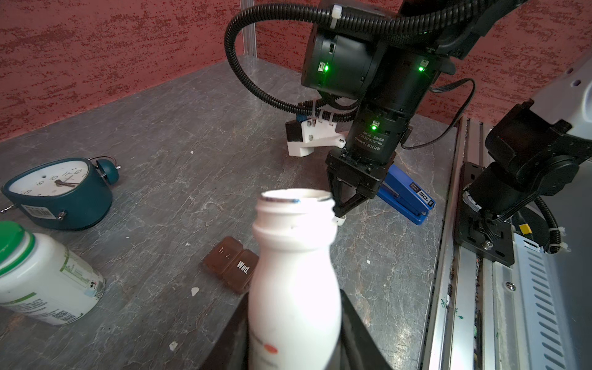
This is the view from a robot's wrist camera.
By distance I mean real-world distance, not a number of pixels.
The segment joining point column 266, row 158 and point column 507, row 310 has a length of 38.6 centimetres.
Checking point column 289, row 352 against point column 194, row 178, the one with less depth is point column 289, row 352.
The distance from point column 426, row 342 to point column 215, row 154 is 39.7 centimetres.
